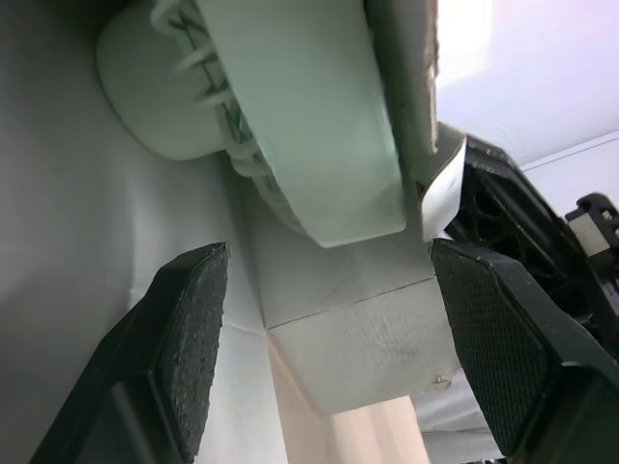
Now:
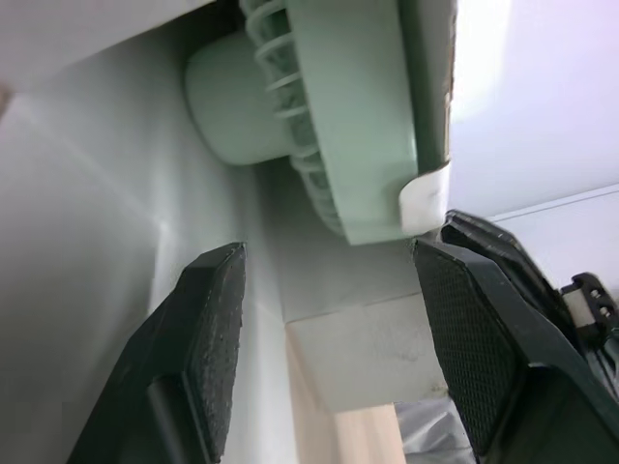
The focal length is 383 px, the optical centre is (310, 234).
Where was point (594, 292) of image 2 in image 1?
[605, 213]
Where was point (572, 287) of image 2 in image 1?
[577, 212]
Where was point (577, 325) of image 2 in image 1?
[589, 253]
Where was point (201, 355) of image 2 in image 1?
on the gripper
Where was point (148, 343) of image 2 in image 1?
on the gripper
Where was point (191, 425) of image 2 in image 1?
on the gripper
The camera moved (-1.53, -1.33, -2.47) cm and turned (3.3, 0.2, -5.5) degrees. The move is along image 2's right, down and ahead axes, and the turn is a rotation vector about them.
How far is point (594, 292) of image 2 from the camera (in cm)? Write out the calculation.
Same point in image 1: (605, 213)
Lens distortion: small
Corrected for the turn = (605, 213) rotated by (-3.3, -0.2, 5.5) degrees = (603, 263)
Shift in y = 263 - 292 = -29 px
Pixels from centre = 263 - 234 = 29 px
Depth = (focal length * move down - pixels from centre * move ahead) / shift = (383 * (-1.33) - 29 * (-2.47)) / (-29) = (-509.39 - (-71.63)) / (-29) = -437.76 / (-29) = 15.1 cm
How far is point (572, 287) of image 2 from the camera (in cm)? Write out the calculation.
Same point in image 1: (577, 212)
Lens distortion: small
Corrected for the turn = (577, 212) rotated by (-3.3, -0.2, 5.5) degrees = (575, 260)
Shift in y = 260 - 287 = -27 px
Pixels from centre = 260 - 234 = 26 px
Depth = (focal length * move down - pixels from centre * move ahead) / shift = (383 * (-1.33) - 26 * (-2.47)) / (-27) = (-509.39 - (-64.22)) / (-27) = -445.17 / (-27) = 16.5 cm
